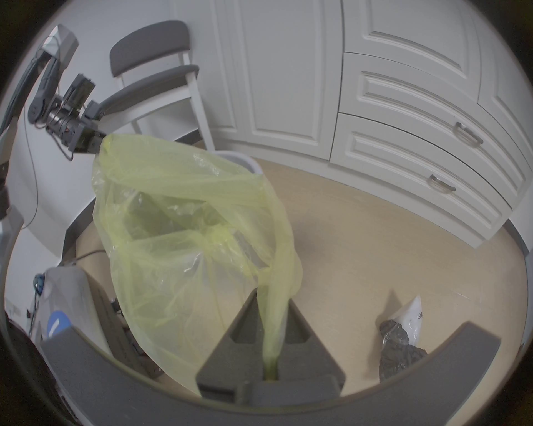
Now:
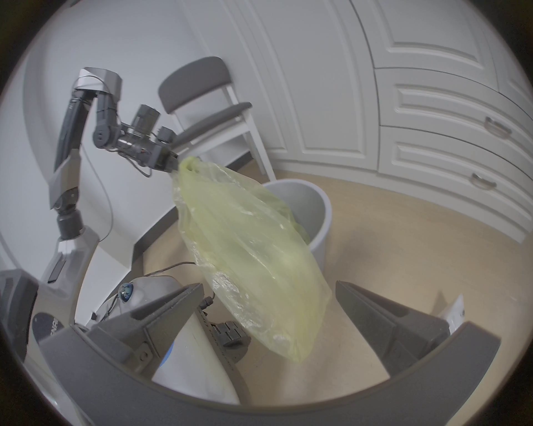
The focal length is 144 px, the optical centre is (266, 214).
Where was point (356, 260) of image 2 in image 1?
[299, 252]
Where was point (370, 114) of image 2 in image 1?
[330, 99]
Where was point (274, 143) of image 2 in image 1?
[224, 121]
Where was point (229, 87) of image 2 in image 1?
[185, 53]
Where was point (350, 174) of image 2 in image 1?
[300, 162]
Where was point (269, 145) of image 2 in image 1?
[218, 123]
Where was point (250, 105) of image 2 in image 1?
[197, 68]
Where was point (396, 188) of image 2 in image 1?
[346, 180]
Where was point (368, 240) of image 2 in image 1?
[313, 231]
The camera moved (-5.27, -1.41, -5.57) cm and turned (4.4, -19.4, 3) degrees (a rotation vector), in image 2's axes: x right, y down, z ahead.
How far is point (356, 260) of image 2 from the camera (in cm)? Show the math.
Same point in image 1: (299, 252)
Lens distortion: too large to triangulate
Estimated depth ≈ 35.9 cm
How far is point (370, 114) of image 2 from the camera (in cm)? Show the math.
Same point in image 1: (330, 99)
Lens distortion: too large to triangulate
Estimated depth ≈ 33.8 cm
